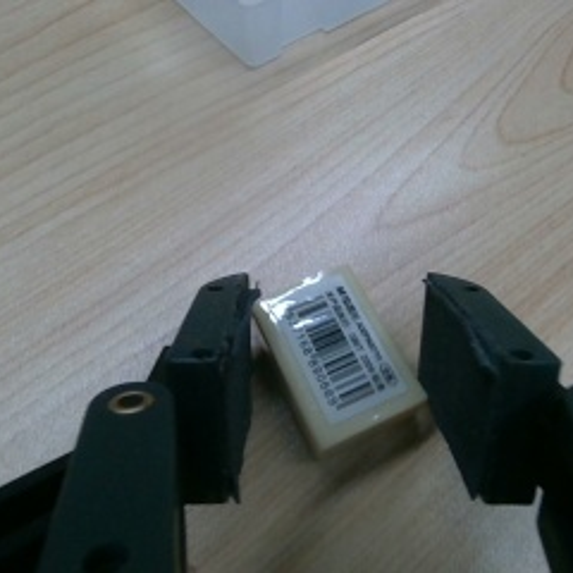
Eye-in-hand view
60 mm: is the small block near (342,359) wider than that? Answer yes or no.
Answer:
no
